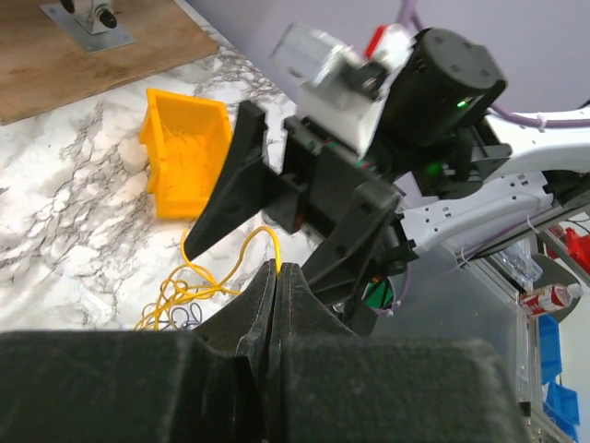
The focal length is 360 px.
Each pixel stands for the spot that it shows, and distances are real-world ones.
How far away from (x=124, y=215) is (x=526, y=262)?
111.3 cm

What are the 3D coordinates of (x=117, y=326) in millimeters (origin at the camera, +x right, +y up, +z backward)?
(-209, -116, -416)

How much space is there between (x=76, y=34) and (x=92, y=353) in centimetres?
69.6

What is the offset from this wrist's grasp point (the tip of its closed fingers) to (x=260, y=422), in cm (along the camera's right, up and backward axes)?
(-0.1, -2.0, 7.9)

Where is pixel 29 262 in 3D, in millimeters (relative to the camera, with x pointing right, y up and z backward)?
(-299, -41, -398)

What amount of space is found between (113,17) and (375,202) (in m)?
0.58

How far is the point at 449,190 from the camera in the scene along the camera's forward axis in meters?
0.32

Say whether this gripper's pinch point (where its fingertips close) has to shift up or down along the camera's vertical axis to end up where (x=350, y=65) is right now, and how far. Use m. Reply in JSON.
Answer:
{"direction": "up", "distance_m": 0.103}

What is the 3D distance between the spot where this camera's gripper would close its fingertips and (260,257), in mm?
426

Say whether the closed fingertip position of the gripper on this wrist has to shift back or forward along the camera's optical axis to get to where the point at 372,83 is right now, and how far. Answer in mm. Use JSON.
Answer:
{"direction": "forward", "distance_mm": 52}

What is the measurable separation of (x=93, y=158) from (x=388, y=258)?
44.8cm

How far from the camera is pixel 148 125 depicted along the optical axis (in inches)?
19.92

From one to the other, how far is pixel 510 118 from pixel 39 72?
598 millimetres

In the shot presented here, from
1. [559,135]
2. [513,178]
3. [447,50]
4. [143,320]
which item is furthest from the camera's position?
[513,178]

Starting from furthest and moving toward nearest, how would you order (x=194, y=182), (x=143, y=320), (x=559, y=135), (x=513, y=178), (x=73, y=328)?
1. (x=194, y=182)
2. (x=513, y=178)
3. (x=143, y=320)
4. (x=73, y=328)
5. (x=559, y=135)

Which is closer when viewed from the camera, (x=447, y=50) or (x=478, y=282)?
(x=447, y=50)

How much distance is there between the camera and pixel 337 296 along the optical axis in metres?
0.27

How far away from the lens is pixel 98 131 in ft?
1.70

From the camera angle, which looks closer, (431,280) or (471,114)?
(471,114)

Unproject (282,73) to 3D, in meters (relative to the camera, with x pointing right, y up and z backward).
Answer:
(-0.034, 0.344, -0.813)

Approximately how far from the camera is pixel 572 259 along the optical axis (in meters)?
1.29

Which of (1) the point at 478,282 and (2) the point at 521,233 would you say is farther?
(1) the point at 478,282

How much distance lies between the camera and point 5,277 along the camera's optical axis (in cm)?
38.1

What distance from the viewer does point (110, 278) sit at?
43.6 centimetres

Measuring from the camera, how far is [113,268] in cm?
44.4

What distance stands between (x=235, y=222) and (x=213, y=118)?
1.121 ft

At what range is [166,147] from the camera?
0.57m
